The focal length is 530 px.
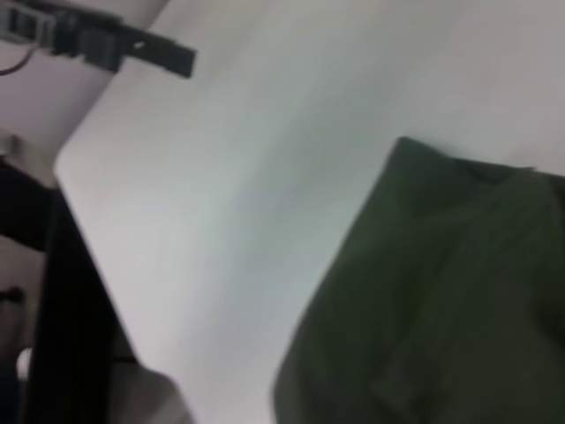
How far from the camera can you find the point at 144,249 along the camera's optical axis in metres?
0.549

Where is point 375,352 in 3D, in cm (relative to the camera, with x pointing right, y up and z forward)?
(5.4, -8.6, 33.4)

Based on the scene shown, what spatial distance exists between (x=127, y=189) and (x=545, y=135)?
0.446m

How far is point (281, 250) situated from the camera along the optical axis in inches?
16.78

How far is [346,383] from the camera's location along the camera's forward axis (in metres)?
0.336

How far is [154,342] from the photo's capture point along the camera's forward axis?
48.3 centimetres

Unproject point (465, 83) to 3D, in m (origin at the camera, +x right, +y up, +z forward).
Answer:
(0.121, 0.089, 0.368)

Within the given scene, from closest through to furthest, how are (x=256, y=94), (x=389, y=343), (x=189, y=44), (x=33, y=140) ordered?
(x=389, y=343), (x=256, y=94), (x=189, y=44), (x=33, y=140)

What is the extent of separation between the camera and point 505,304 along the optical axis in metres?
0.299

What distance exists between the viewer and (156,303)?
503 millimetres

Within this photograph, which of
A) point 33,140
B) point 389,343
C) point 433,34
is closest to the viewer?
point 389,343

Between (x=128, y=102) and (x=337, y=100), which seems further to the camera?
(x=128, y=102)

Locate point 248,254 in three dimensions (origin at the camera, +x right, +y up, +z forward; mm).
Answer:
(-33, -34, 449)

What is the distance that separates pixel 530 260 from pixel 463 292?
0.041m

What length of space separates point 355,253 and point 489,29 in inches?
7.23

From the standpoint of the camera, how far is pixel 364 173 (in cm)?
40.1

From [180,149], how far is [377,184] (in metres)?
0.276

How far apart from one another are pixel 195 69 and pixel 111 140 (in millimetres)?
152

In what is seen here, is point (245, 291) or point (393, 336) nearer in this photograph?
point (393, 336)

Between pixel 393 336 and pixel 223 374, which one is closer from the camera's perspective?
pixel 393 336

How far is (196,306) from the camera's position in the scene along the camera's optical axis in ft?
1.528

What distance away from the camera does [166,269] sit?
513 mm
